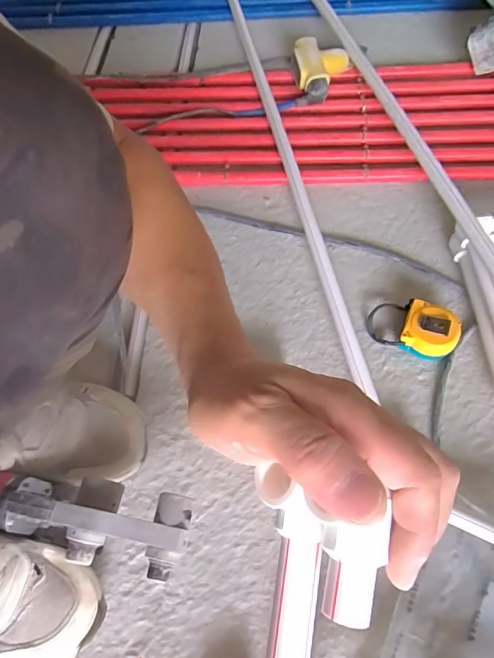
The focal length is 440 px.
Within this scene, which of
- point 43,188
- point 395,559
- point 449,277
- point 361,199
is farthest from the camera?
point 361,199

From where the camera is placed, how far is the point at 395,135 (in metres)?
0.69

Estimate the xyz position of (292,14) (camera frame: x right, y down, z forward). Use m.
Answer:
(0.094, -0.648, 0.905)

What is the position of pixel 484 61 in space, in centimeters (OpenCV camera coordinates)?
(39.0, -44.0, 72.4)

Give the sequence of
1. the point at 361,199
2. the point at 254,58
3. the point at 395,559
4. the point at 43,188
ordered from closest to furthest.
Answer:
1. the point at 43,188
2. the point at 395,559
3. the point at 361,199
4. the point at 254,58

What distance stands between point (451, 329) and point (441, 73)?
52.2 centimetres

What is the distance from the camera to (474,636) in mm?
410

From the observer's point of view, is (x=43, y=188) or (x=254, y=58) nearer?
(x=43, y=188)

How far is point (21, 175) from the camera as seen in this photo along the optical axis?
5.17 inches

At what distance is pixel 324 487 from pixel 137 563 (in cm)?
37.4

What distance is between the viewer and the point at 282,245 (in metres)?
0.64

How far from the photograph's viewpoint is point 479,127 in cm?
71.0

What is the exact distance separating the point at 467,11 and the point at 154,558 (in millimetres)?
1074

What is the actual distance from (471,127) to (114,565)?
31.54 inches

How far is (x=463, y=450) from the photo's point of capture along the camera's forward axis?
1.598 feet

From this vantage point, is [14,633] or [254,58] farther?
[254,58]

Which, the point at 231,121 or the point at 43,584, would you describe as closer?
the point at 43,584

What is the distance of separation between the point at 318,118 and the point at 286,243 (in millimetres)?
252

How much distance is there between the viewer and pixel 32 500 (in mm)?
409

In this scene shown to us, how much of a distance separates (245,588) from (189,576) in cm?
5.9

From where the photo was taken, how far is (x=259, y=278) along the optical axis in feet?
1.99

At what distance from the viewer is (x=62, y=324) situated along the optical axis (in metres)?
0.18

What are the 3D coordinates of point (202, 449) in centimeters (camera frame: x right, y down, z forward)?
(-5.2, 14.0, 51.2)
